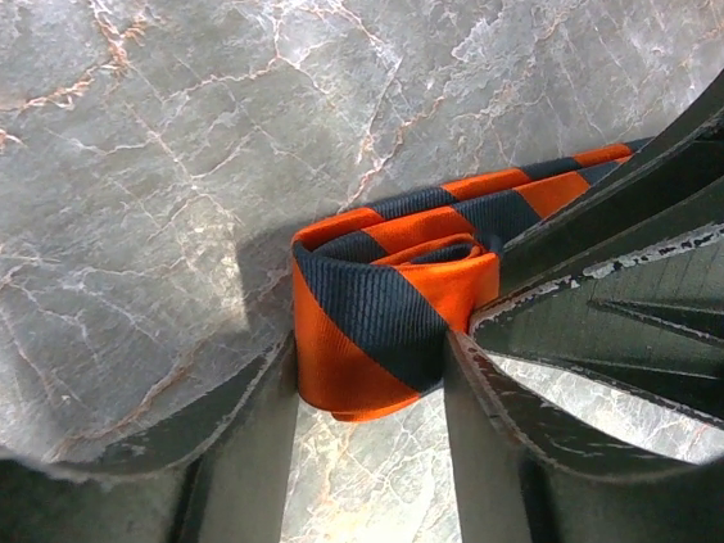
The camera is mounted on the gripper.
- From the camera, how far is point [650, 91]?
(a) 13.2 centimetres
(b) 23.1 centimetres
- (b) 23.1 centimetres
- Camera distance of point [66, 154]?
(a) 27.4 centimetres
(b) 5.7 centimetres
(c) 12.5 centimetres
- (c) 12.5 centimetres
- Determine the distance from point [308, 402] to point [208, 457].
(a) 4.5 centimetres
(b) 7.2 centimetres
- (b) 7.2 centimetres
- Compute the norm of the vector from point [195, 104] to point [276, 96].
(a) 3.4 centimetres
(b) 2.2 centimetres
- (b) 2.2 centimetres
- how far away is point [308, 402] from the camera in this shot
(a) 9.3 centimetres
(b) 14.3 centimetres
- (b) 14.3 centimetres
